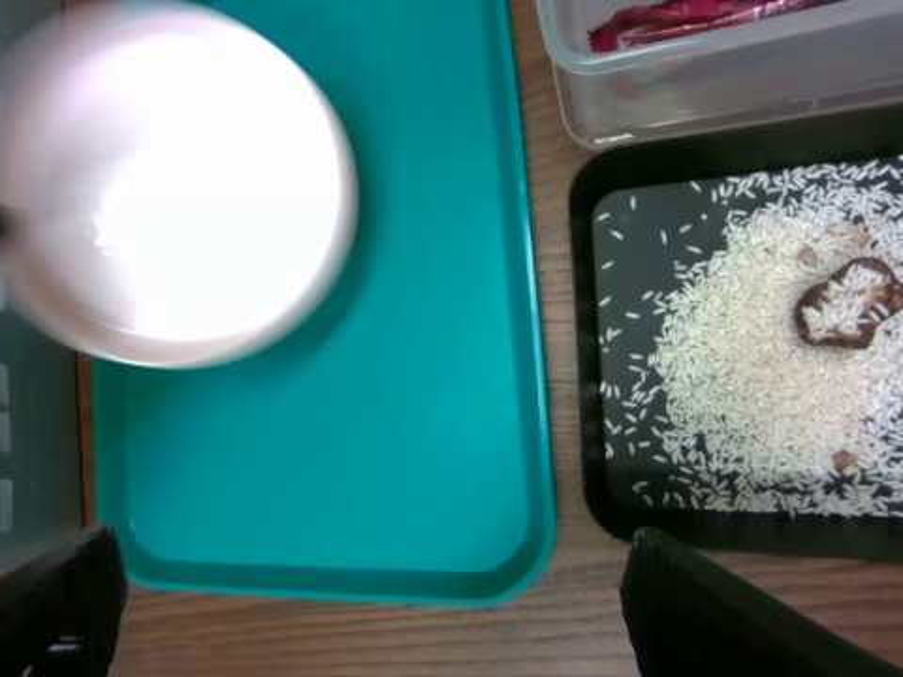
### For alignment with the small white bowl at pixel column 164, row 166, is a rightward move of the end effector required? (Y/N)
N

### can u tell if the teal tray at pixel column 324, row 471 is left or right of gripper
left

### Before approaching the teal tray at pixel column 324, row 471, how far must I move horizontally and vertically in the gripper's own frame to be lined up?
30 mm to the left, then 159 mm down

